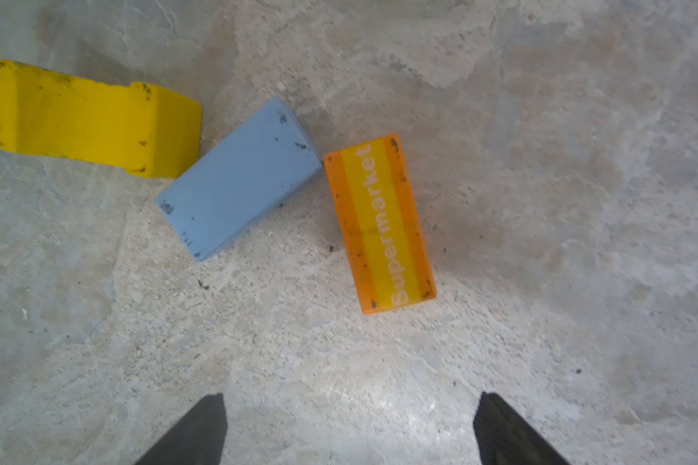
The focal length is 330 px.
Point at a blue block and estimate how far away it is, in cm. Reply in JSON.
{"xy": [238, 178], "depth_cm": 12.3}
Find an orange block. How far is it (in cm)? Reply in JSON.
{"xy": [380, 223], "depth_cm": 12.1}
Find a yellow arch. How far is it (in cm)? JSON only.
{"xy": [96, 119], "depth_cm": 12.8}
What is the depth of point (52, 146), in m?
0.124
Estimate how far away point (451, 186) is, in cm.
13.1
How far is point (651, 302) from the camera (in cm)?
12.9
